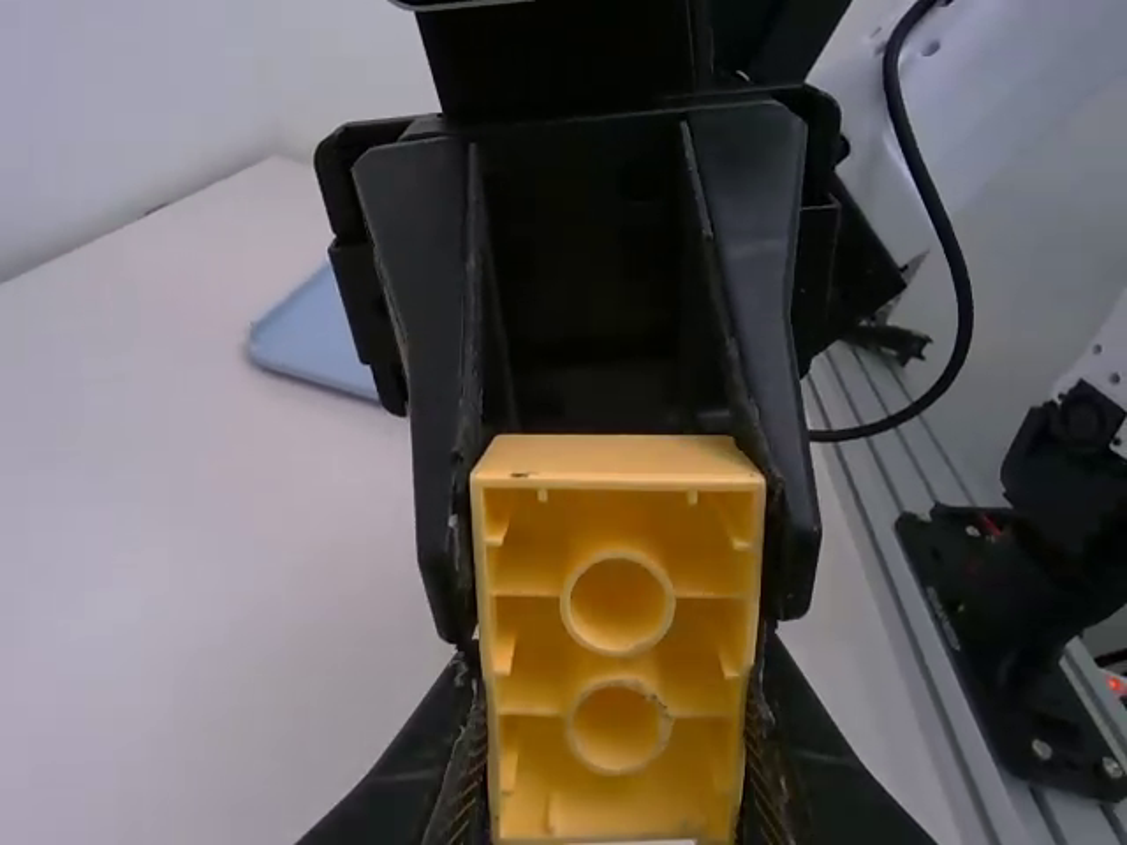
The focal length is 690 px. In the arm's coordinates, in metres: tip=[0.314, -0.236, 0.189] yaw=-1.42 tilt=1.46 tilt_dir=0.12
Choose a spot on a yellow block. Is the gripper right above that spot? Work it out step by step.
Yellow block: at (620, 541)
Going straight down, the gripper lands at: (582, 678)
Offset right in the picture ~ -0.003 m
Offset up in the picture ~ -0.004 m
Picture right, in the arm's axes = (cos(yaw), sin(yaw)) = (cos(-1.42), sin(-1.42)) = (0.150, -0.989)
Picture up, in the arm's axes = (-sin(yaw), cos(yaw)) = (0.989, 0.150)
Move = offset right * picture right + offset up * picture up = -0.003 * (0.150, -0.989) + (-0.004) * (0.989, 0.150) = (-0.004, 0.002) m
Target = tip + move = (0.314, -0.236) + (-0.004, 0.002) = (0.310, -0.234) m
Distance to move = sqrt((-0.004)**2 + 0.002**2) = 0.004 m
Lined up (within 0.02 m)? 0.004 < 0.02, so yes
